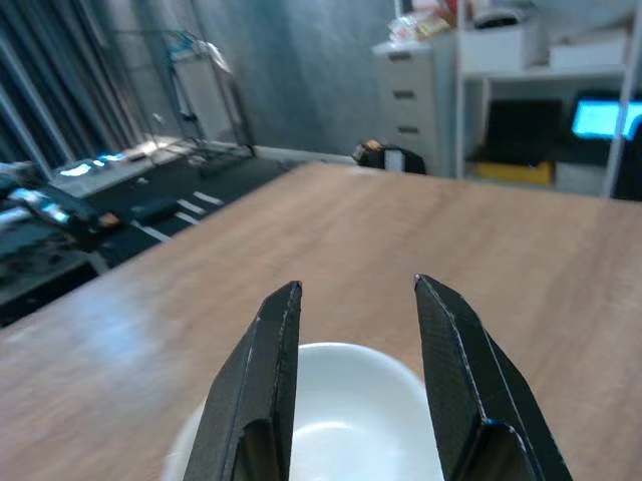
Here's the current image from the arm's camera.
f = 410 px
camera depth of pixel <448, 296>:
8.7 cm
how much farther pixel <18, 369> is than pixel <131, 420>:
9.0 cm
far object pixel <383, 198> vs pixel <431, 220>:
pixel <383, 198>
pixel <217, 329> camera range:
41.4 cm
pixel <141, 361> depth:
39.4 cm
